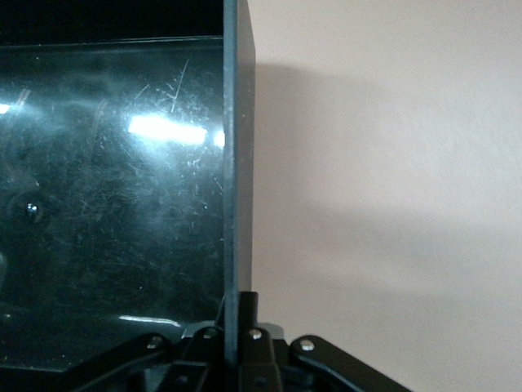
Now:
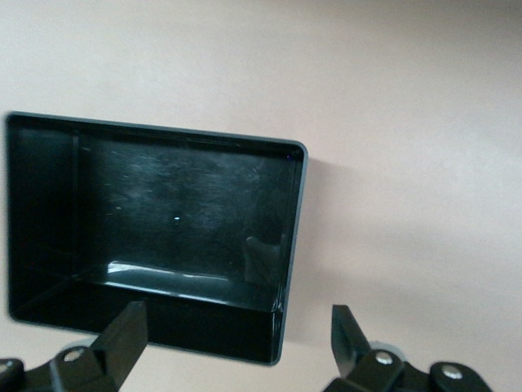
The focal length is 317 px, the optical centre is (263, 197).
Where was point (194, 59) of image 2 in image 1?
out of view
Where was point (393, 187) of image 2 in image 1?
[456, 149]
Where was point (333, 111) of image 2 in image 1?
[350, 15]
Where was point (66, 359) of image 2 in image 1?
on the gripper
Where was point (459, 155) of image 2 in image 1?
out of view
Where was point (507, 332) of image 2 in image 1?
out of view
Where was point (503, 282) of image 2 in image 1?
out of view
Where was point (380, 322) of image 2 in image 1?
[436, 378]
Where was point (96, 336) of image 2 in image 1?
on the gripper
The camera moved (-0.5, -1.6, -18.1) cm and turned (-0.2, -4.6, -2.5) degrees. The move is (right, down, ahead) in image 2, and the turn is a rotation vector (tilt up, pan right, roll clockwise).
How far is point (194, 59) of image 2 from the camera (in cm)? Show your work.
In image 1: out of view, so can't triangulate
Depth ~ 39.8 cm
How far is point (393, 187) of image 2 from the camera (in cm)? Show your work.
In image 1: (456, 149)
Lens distortion: small
Corrected for the turn = (456, 149) rotated by (0.2, 4.6, 2.5) degrees = (495, 155)
Parallax in x = 495 - 393 = 102 px
Pixels from centre = 495 - 263 = 232 px
Depth = (focal length * move right - pixels from centre * move ahead) / parallax = (317 * (-0.5) - 232 * (-18.1)) / 102 = (-158.5 - (-4199.2)) / 102 = 4040.7 / 102 = 39.6 cm
